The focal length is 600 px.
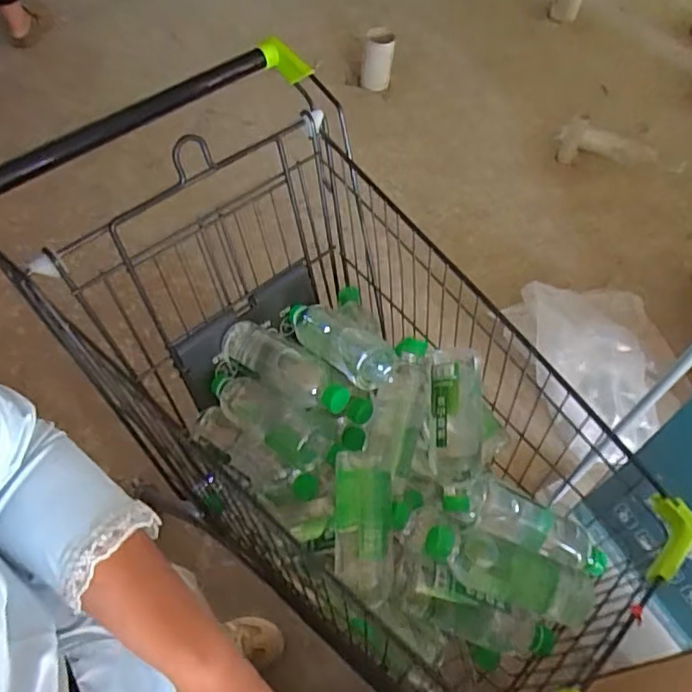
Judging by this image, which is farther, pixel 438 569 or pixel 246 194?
pixel 246 194

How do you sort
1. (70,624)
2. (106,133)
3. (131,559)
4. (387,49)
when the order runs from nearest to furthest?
(131,559) < (70,624) < (106,133) < (387,49)

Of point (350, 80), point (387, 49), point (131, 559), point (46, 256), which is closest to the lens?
point (131, 559)

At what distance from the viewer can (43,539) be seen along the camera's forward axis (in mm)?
355

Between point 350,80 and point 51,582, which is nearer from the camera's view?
point 51,582

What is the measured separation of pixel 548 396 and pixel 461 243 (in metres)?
1.147

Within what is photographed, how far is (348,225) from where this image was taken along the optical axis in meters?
0.888

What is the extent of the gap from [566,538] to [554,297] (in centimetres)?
97.9

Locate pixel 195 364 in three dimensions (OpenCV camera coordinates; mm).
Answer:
(-201, 25, 799)

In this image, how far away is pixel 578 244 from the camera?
187.7cm

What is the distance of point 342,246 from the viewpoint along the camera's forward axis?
0.932 m

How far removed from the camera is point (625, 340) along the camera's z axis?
1487mm

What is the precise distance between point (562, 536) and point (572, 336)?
0.898 m

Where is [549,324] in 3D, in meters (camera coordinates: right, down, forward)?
(0.540, -0.058, 1.583)

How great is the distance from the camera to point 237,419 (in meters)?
0.788

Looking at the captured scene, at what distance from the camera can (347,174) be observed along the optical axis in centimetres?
81.8

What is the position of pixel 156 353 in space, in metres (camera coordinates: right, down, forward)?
(-0.239, 0.009, 0.752)

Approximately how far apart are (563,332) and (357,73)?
1.453 metres

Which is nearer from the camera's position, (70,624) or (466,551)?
(70,624)

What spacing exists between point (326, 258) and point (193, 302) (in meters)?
0.224

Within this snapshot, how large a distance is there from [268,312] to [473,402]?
31.8 cm

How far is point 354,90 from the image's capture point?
2312 mm

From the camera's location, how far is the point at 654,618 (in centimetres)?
108.9
